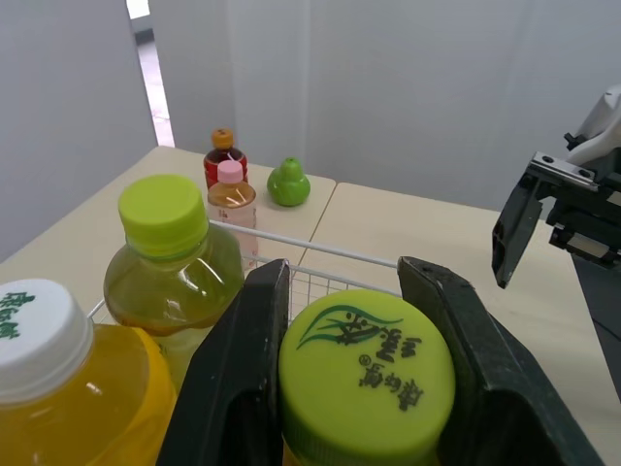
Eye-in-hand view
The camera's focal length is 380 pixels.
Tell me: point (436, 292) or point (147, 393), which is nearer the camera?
Point (436, 292) is closest.

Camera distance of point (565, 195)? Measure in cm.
Roughly 19.3 centimetres.

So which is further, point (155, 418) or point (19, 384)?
Point (155, 418), it's more distant.

